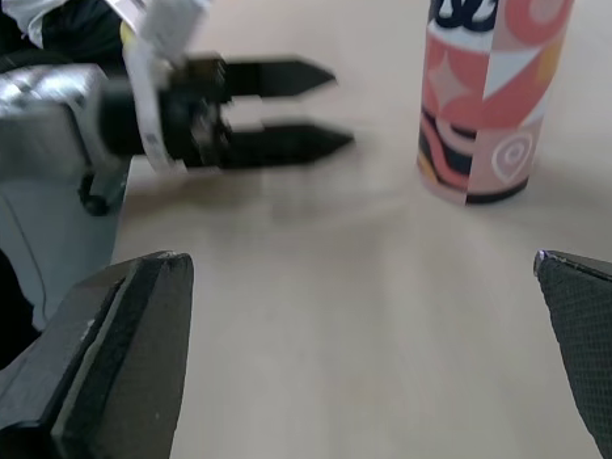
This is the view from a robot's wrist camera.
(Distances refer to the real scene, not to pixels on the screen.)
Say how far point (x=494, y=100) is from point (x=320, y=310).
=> That's roughly 13.1 cm.
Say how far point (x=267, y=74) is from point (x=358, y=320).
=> That's roughly 18.3 cm.
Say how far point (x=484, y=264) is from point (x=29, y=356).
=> That's roughly 22.9 cm.
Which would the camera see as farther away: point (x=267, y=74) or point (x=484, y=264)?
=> Point (x=267, y=74) is further.
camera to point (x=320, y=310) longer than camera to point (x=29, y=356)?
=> yes
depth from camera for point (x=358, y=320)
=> Its depth is about 24.2 cm.
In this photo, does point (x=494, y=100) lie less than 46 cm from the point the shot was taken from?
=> yes
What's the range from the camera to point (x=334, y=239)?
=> 28.1 cm, roughly.
